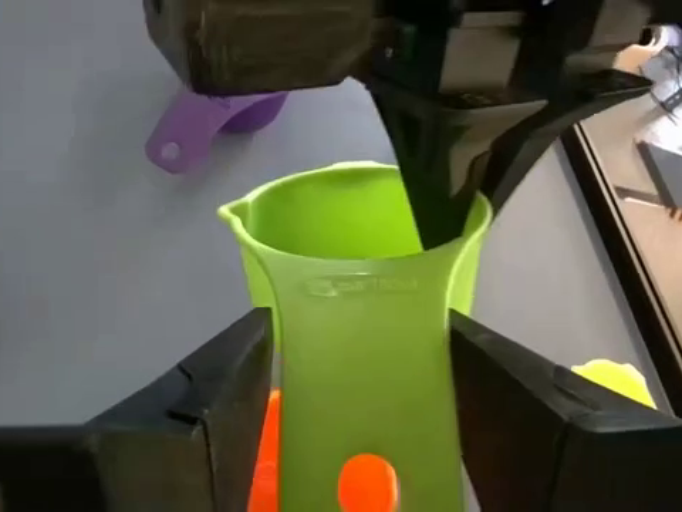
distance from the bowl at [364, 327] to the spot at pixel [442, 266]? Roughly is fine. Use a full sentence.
The straight-line distance between the bowl at [364, 327] and the spot at pixel [442, 266] is 23 millimetres.
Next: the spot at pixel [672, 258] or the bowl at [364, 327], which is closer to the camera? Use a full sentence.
Checking the spot at pixel [672, 258] against the bowl at [364, 327], the one with less depth is the bowl at [364, 327].
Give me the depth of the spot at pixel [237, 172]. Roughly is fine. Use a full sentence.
Measured from the camera, the spot at pixel [237, 172] is 320 millimetres away.
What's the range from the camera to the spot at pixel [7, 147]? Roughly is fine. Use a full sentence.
The range from the camera to the spot at pixel [7, 147] is 261 millimetres.
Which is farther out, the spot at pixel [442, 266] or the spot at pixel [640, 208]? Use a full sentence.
Ranking the spot at pixel [442, 266] and the spot at pixel [640, 208] by depth, the farther comes out as the spot at pixel [640, 208].
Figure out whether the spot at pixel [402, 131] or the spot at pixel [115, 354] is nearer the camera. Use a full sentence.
For the spot at pixel [115, 354] versus the spot at pixel [402, 131], closer to the camera is the spot at pixel [402, 131].
